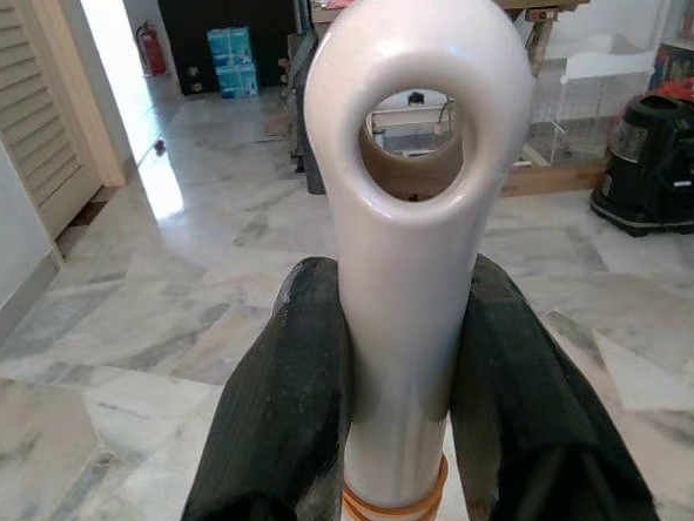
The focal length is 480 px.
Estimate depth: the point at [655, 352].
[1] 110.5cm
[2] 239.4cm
1
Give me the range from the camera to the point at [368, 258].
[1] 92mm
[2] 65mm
2
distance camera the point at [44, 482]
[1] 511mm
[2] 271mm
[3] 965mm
3
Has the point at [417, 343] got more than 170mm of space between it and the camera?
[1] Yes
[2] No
2
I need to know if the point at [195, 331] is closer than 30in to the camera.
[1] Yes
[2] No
2
